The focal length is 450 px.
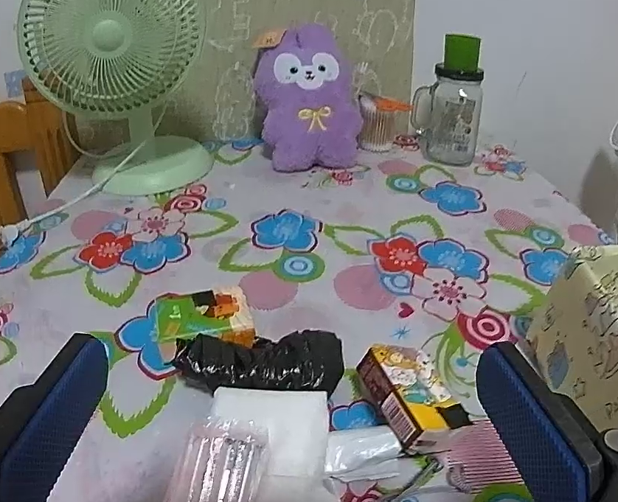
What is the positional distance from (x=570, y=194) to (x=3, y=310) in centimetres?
101.3

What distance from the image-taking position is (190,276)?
41.4 centimetres

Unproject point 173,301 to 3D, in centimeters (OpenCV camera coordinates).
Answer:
(-10.5, 4.1, 34.4)

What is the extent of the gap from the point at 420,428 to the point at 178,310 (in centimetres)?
19.7

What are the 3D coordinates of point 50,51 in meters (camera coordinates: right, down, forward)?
(-0.282, -0.213, 0.402)

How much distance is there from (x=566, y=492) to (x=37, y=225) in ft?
1.837

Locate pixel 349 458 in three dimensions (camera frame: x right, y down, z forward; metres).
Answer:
(0.025, 0.122, 0.245)

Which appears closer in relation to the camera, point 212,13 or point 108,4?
point 108,4

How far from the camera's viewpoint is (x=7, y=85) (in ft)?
1.967

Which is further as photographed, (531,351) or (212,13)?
(212,13)

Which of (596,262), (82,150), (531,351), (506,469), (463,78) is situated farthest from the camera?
(82,150)

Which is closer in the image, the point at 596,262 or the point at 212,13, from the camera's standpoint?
the point at 596,262

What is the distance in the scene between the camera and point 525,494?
22.9 centimetres

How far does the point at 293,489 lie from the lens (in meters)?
0.219

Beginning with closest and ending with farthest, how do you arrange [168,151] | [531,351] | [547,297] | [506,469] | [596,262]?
[506,469]
[596,262]
[547,297]
[531,351]
[168,151]

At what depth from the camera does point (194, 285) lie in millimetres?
402

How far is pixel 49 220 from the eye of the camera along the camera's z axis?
1.611ft

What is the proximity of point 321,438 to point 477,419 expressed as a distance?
116mm

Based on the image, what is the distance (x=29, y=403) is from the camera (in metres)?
0.078

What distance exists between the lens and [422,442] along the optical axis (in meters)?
0.238

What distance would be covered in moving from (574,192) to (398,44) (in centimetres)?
52.5

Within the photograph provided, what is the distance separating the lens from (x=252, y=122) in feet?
2.334

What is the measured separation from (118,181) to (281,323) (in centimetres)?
32.8
